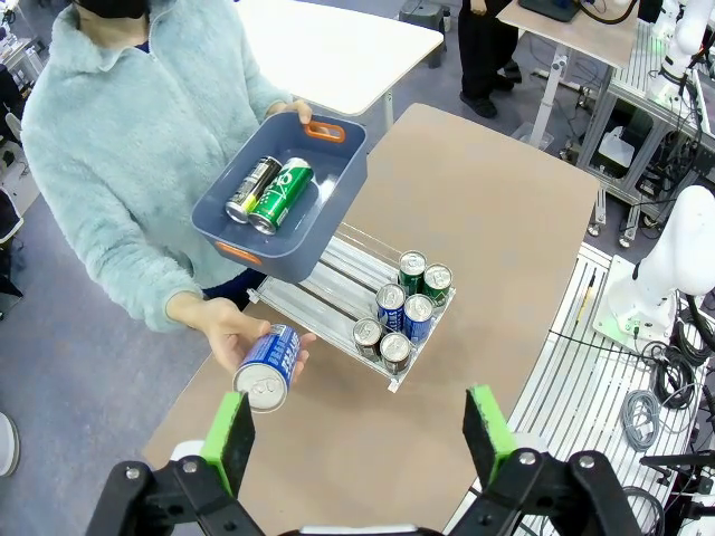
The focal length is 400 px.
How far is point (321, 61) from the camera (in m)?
1.280
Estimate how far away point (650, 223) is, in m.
1.837
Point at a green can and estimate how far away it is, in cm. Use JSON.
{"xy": [438, 276], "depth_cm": 71.3}
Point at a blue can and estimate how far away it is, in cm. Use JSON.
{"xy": [418, 306], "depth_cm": 68.6}
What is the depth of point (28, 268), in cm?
211.2
